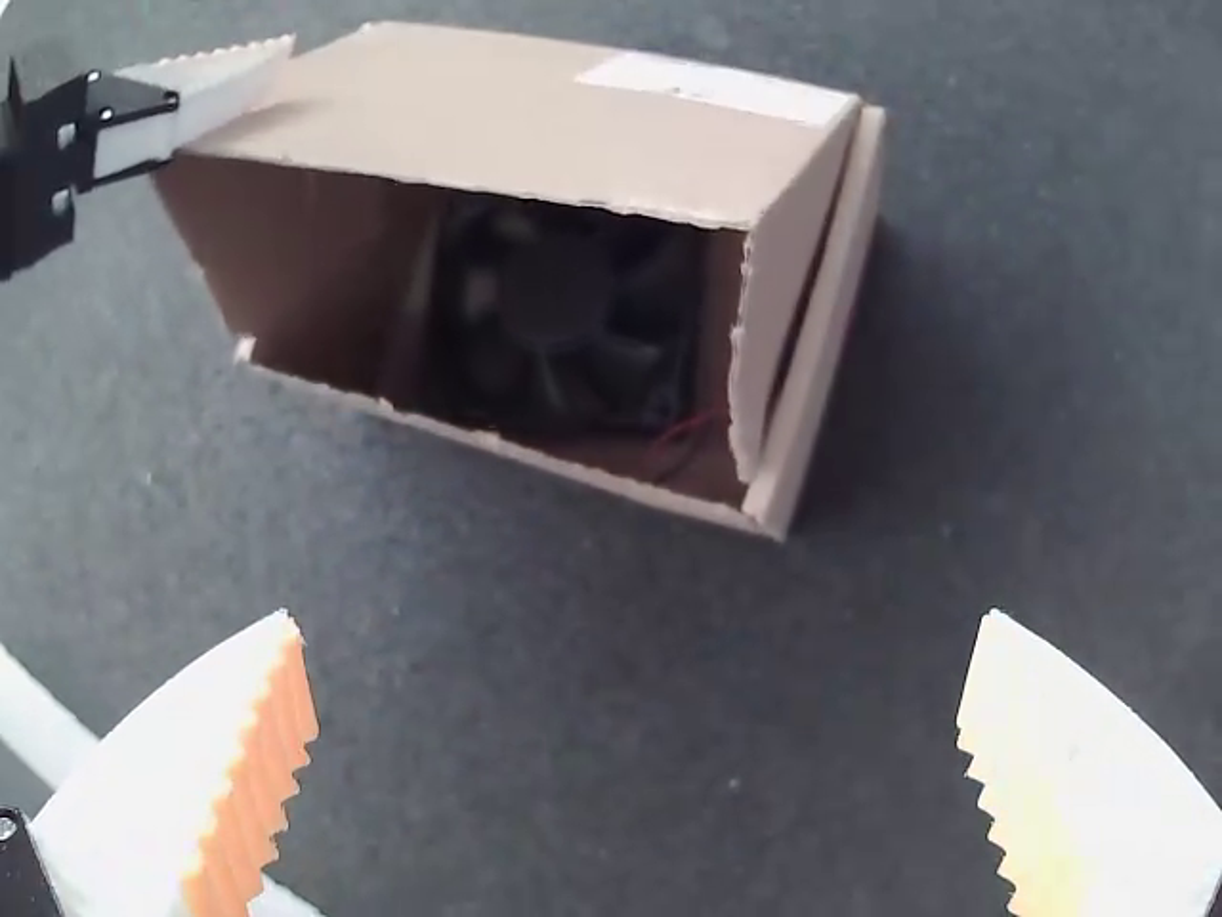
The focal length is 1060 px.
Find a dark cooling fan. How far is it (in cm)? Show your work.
Location: (566, 304)
Opposite edges: (436, 307), (692, 336)
Span in pixels = sqrt((692 - 436)^2 + (336 - 307)^2) = 258 px
True span ≈ 9.5 cm
Depth = focal length * true span / span in pixels = 1060 * 9.5 / 258 = 39.0 cm
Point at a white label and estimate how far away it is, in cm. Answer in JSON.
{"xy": [816, 106], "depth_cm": 27.8}
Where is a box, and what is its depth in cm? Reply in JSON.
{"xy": [316, 211], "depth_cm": 32.9}
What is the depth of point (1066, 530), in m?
0.336
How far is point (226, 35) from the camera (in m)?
0.440
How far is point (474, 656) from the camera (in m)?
0.377
